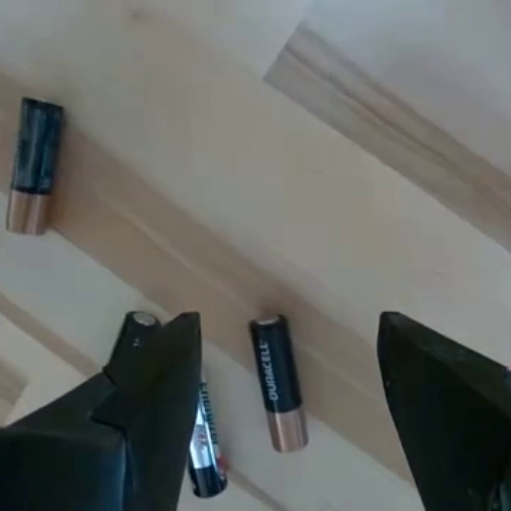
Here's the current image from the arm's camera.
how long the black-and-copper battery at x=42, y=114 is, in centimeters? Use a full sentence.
In real life, the black-and-copper battery at x=42, y=114 is about 4.9 centimeters long.
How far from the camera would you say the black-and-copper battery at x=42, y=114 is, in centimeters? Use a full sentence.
The black-and-copper battery at x=42, y=114 sits 16.7 centimeters from the camera.
